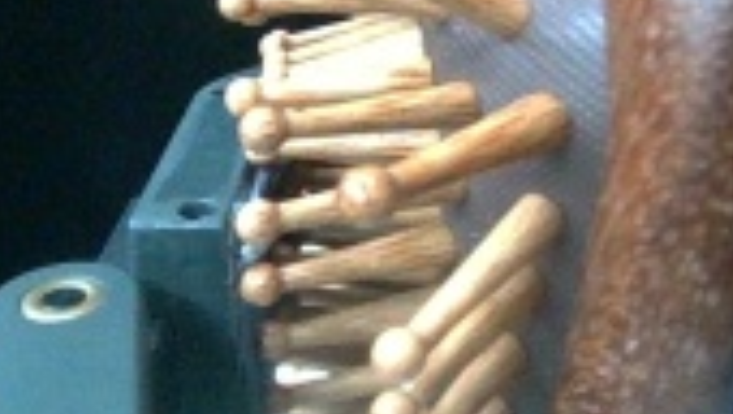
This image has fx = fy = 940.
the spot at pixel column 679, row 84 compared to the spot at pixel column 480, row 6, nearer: the spot at pixel column 679, row 84
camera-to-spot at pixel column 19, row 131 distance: 1.129 meters
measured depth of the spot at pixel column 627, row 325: 0.067 meters
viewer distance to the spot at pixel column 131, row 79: 1.199 meters
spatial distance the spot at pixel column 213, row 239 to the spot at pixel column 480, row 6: 0.034 meters
